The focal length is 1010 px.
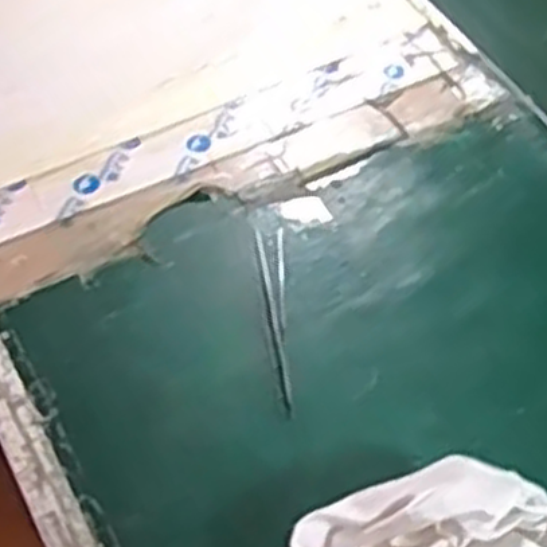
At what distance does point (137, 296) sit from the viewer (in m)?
0.616

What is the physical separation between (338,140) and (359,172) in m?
0.032

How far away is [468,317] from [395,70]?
0.225 m

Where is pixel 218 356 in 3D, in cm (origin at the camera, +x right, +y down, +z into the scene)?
(-3.1, 4.7, 59.0)

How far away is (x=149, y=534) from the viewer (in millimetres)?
535

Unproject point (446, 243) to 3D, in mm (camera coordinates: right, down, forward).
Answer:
(112, -19, 642)

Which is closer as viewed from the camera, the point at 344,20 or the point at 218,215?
the point at 218,215

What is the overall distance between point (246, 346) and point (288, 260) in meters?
0.069

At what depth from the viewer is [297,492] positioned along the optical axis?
0.543 metres

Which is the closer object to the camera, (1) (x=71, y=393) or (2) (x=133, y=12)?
(1) (x=71, y=393)

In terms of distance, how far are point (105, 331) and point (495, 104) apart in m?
0.322

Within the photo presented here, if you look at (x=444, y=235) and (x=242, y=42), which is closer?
(x=444, y=235)

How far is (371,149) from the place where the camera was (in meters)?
0.691

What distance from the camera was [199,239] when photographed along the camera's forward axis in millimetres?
646

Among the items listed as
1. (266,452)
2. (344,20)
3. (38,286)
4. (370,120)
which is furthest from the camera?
(344,20)

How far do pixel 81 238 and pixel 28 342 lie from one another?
0.078m

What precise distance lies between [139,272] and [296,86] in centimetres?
19.3

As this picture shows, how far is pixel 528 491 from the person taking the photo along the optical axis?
461 mm

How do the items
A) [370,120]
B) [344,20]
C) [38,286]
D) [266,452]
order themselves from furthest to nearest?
[344,20], [370,120], [38,286], [266,452]

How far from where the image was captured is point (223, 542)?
52.8cm

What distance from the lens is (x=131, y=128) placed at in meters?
0.698

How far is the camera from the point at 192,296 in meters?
0.615

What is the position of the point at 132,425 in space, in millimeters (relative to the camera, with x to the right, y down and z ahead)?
(-75, 82, 565)
